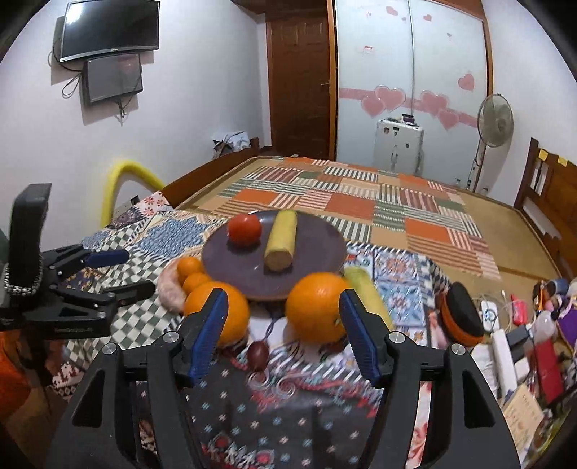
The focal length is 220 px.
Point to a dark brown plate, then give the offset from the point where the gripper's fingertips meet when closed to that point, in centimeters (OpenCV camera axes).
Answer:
[317, 245], offset (4.9, -2.8, 18.1)

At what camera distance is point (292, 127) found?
2561 mm

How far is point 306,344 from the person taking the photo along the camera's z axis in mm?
202

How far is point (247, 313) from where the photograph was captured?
0.644 feet

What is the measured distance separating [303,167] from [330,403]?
1.187 meters

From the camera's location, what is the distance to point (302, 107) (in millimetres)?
2360

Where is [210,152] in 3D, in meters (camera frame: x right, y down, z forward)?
(-0.660, -0.797, 1.870)

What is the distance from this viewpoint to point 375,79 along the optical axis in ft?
4.770

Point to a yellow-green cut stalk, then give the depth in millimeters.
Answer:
(281, 239), 275 millimeters

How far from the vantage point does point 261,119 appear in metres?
2.599

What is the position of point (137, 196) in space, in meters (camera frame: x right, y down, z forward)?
(-0.964, -0.286, 1.252)

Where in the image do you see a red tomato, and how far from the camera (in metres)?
(244,229), 0.300 metres

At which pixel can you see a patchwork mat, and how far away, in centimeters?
(360,201), 84.4 centimeters

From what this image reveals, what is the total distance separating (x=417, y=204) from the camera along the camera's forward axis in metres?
0.834

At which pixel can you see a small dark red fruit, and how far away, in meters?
(258, 355), 0.178 meters

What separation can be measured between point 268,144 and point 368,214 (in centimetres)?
243.0

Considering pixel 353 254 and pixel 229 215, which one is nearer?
pixel 353 254

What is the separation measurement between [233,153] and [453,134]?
1.874m

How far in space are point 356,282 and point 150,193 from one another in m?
1.549

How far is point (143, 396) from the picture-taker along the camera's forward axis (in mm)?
142

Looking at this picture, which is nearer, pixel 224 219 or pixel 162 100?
pixel 224 219

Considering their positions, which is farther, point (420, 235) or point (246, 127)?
point (246, 127)
